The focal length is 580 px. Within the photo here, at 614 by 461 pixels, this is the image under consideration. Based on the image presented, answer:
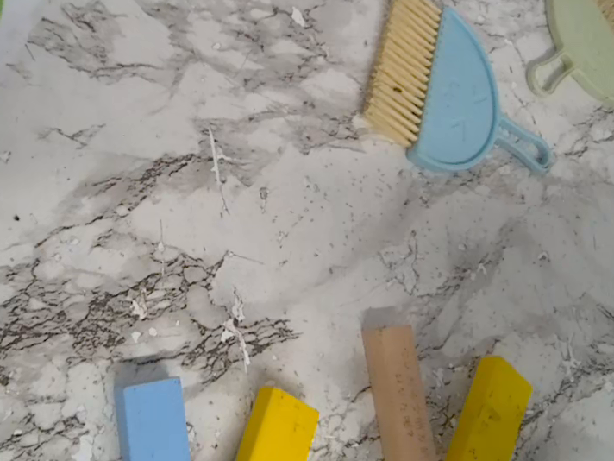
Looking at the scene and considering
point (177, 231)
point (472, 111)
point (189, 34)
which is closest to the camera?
point (177, 231)

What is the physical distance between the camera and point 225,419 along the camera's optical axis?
11.45 inches

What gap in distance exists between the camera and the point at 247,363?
0.30 metres

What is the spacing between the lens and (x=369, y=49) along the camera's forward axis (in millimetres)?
399

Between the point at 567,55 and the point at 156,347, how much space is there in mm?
403

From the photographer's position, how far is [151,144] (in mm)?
294

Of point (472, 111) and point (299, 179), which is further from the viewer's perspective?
point (472, 111)

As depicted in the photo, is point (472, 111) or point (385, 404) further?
point (472, 111)

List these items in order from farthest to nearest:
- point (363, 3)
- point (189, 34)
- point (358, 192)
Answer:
point (363, 3) → point (358, 192) → point (189, 34)

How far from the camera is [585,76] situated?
51.8 centimetres

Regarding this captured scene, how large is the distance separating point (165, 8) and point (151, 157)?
8.5cm

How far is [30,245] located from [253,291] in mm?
120

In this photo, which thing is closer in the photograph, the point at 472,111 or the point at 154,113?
the point at 154,113

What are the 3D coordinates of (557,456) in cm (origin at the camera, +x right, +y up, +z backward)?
(15.1, -13.2, -42.0)

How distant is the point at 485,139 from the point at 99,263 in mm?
285

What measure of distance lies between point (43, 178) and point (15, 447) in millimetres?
114

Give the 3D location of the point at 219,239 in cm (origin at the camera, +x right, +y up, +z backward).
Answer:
(-4.8, -0.4, -30.8)

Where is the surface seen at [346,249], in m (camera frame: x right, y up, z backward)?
(0.019, -0.010, -0.355)

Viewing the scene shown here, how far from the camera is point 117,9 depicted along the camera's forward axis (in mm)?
298

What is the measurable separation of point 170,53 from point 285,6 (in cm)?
9.0

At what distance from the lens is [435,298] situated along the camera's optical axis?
38.7cm

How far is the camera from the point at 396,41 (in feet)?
1.32

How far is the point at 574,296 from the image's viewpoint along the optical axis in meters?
0.46
